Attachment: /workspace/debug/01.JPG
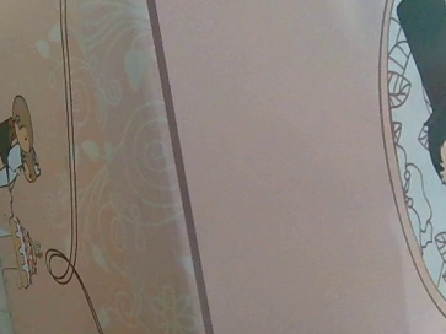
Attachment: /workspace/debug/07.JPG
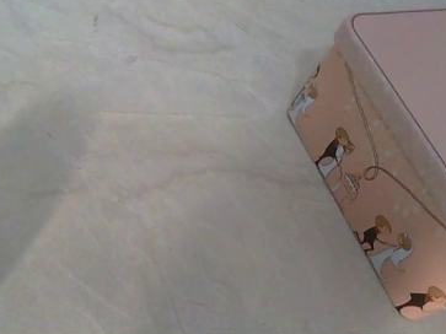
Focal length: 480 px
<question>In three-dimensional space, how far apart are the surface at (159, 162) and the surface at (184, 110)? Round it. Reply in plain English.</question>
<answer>The direct distance between the surface at (159, 162) and the surface at (184, 110) works out to 5 cm.</answer>
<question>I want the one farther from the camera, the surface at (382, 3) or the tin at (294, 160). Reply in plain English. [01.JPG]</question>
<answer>When the surface at (382, 3) and the tin at (294, 160) are compared by camera distance, the farther is the surface at (382, 3).</answer>
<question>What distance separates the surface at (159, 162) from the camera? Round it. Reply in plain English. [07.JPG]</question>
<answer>The surface at (159, 162) sits 30 cm from the camera.</answer>
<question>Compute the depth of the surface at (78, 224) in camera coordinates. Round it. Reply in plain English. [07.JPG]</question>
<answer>From where the picture was taken, the surface at (78, 224) is about 26 cm away.</answer>
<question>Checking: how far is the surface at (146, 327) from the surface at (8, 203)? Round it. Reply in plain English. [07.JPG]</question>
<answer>The distance of the surface at (146, 327) from the surface at (8, 203) is about 10 cm.</answer>
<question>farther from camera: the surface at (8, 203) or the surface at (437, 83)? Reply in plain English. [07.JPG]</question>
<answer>Of the surface at (8, 203) and the surface at (437, 83), the one sitting further away is the surface at (437, 83).</answer>
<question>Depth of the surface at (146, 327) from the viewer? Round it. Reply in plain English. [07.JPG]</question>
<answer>Seen from the camera, the surface at (146, 327) lies at a depth of 24 cm.</answer>
